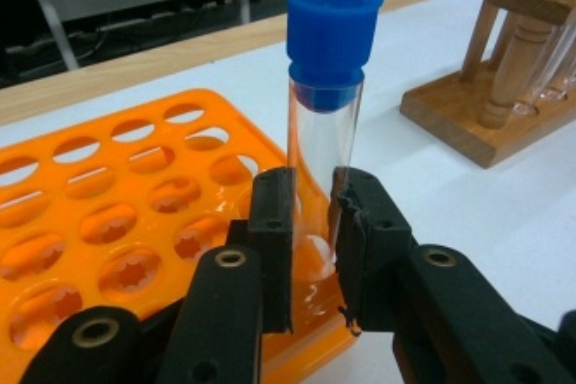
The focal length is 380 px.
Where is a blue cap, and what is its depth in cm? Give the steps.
Position in the image: (331, 7)
Endpoints: (288, 45), (371, 45)
Size in the image = 371 - 288 = 83 px
Physical size ≈ 1.2 cm
Distance from the camera = focal length · physical size / size in the image = 380 · 1.2 / 83 = 5.5 cm
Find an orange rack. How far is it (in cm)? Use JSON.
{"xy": [70, 224], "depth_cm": 11.7}
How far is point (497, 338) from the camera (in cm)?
5.2
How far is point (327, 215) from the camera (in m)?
0.081
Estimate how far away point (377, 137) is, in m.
0.226
